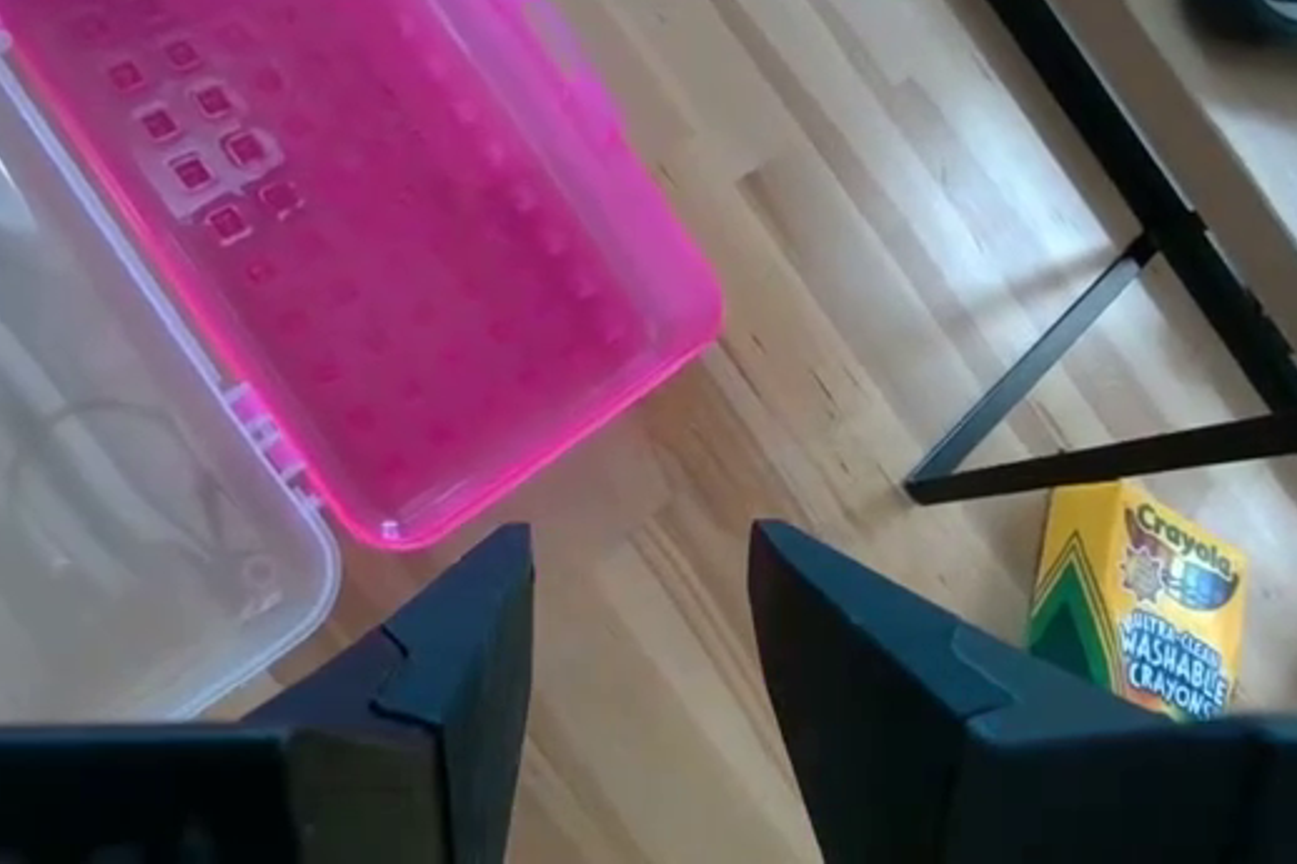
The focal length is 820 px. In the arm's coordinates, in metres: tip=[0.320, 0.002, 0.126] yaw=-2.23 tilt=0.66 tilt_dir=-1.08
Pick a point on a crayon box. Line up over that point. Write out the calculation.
Crayon box: at (1138, 587)
Going straight down, the gripper lands at: (468, 586)
Gap right in the picture ≈ 0.242 m
Gap up in the picture ≈ 0.001 m
Picture right, in the arm's axes = (cos(yaw), sin(yaw)) = (cos(-2.23), sin(-2.23)) = (-0.612, -0.790)
Picture up, in the arm's axes = (-sin(yaw), cos(yaw)) = (0.790, -0.612)
Move = gap right × picture right + gap up × picture up = 0.242 × (-0.612, -0.790) + 0.001 × (0.790, -0.612) = (-0.147, -0.192) m
New position = tip + move = (0.320, 0.002) + (-0.147, -0.192) = (0.173, -0.190) m
Distance to move = √((-0.147)² + (-0.192)²) = 0.242 m
Already lined up (within 0.02 m)? 0.242 ≥ 0.02, so no
